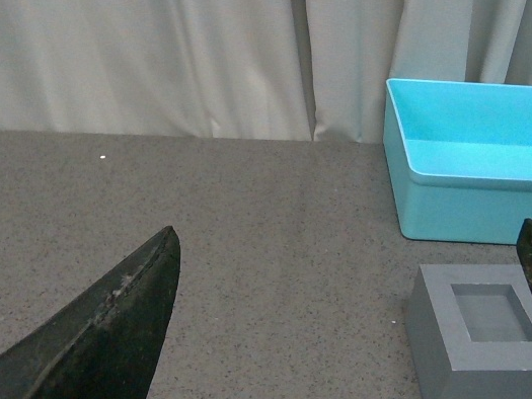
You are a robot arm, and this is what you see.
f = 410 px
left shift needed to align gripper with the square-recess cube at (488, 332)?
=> no
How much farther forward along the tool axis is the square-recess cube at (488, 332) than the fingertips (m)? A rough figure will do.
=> roughly 0.12 m
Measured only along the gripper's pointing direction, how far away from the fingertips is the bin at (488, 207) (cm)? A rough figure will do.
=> roughly 26 cm
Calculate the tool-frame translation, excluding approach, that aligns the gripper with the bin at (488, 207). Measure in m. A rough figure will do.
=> 0.18 m right, 0.18 m down
